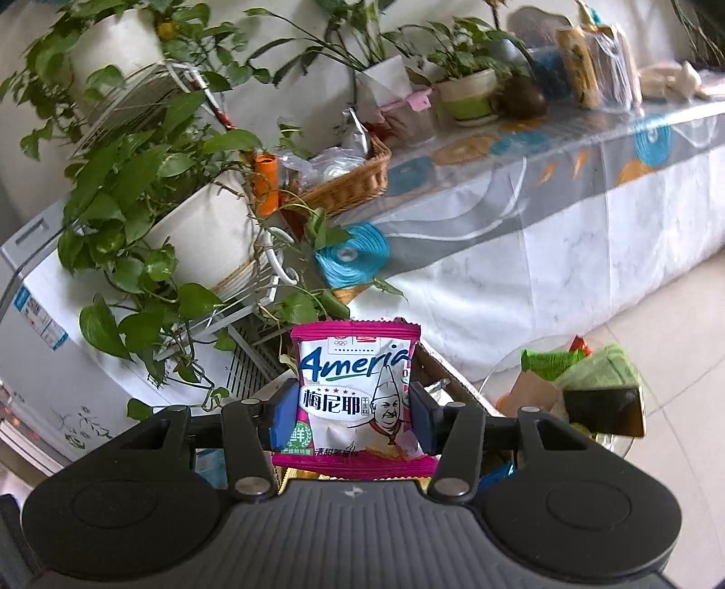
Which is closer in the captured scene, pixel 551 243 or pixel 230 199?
pixel 230 199

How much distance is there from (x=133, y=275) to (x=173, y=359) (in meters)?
0.261

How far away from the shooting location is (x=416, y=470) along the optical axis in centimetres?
11.4

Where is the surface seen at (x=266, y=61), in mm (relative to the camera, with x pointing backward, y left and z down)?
(-512, 167, -484)

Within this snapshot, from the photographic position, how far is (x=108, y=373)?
1.300 ft

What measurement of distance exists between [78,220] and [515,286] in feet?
1.996

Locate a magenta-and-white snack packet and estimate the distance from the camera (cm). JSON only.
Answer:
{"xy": [356, 399], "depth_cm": 13.0}

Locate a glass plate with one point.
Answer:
(499,367)

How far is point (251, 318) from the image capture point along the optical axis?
0.736 meters

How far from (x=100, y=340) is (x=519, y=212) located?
1.860 feet

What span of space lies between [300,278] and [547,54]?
0.638 metres

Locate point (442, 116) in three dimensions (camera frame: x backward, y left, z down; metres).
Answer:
(-0.585, -0.182, -0.391)

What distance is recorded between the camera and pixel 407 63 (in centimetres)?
51.1

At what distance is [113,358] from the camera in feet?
1.364

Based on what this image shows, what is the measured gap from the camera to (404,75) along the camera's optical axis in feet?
1.659

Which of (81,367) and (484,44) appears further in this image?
(484,44)

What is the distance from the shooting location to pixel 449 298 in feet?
1.679

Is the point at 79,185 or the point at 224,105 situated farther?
the point at 224,105

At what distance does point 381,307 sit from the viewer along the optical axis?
1.693 feet
